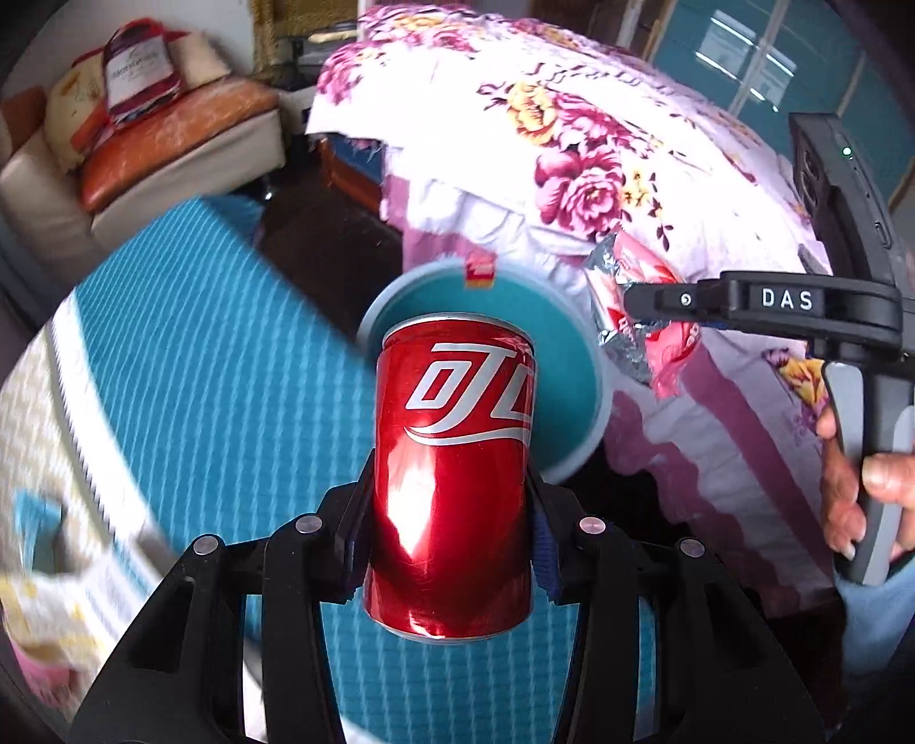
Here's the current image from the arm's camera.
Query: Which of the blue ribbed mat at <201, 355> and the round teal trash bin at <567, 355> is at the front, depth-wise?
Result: the blue ribbed mat
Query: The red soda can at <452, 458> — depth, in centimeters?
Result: 9.3 cm
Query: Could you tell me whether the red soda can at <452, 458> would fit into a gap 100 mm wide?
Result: yep
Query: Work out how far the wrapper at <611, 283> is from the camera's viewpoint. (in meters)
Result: 0.169 m
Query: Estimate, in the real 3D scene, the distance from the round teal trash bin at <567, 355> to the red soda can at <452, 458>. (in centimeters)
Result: 31.1 cm
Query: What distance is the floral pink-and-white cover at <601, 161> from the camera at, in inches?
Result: 12.5 in
